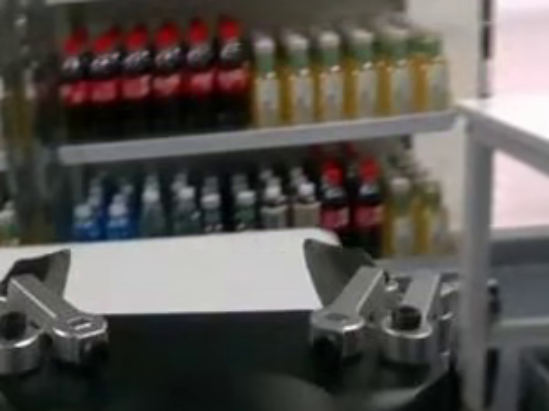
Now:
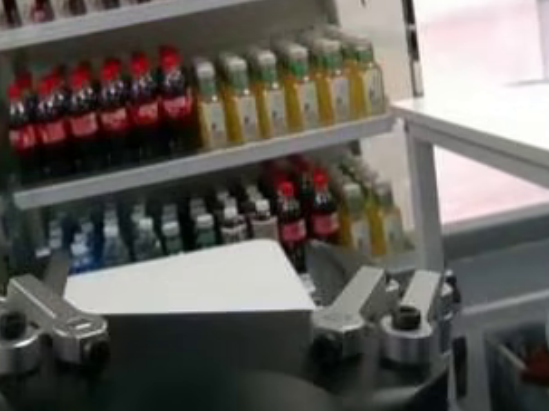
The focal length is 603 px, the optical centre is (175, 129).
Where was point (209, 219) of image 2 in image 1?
[250, 197]
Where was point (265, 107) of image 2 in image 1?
[321, 90]
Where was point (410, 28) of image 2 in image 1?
[484, 24]
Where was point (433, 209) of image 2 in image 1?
[485, 213]
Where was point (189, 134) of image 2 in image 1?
[239, 109]
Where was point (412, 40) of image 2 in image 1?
[484, 37]
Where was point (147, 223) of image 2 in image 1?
[188, 193]
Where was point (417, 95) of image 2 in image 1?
[485, 95]
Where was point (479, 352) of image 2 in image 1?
[512, 367]
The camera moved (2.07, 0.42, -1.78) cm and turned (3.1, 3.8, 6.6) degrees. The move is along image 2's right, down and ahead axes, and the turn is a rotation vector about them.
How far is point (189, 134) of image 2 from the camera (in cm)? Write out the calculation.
In image 1: (239, 109)
Lens distortion: small
With the camera's turn undone = (239, 109) rotated by (-3.1, -3.8, -6.6) degrees = (198, 137)
Parallax in x = 198 - 189 = 9 px, too small to triangulate
Depth by eye ≈ 138.0 cm
